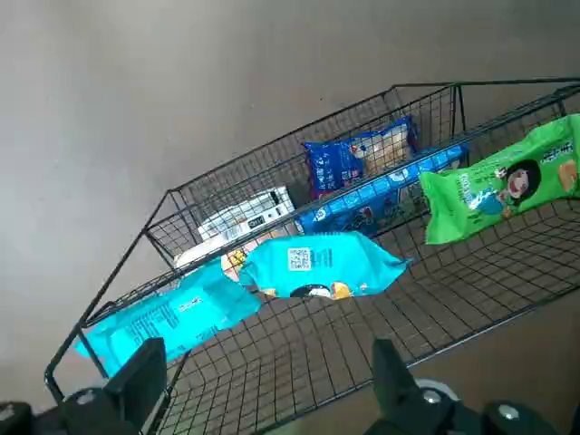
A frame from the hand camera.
The actual distance between the spot at pixel <512, 162> and the spot at pixel <524, 52> is close to 52.0 centimeters.
The actual distance between the spot at pixel <508, 76> and the spot at pixel <256, 78> is close to 44.7 centimeters.
The actual distance between the spot at pixel <537, 27> and the spot at pixel <267, 138> is close to 51.0 centimeters.
Looking at the spot at pixel <449, 412> and the spot at pixel <508, 76>, what sits nearer the lens is the spot at pixel <449, 412>.
From where the picture was taken, the spot at pixel <524, 52> is about 61.4 centimeters away.
In this image, the spot at pixel <537, 27> is behind the spot at pixel <512, 162> by roughly 36.9 centimeters.
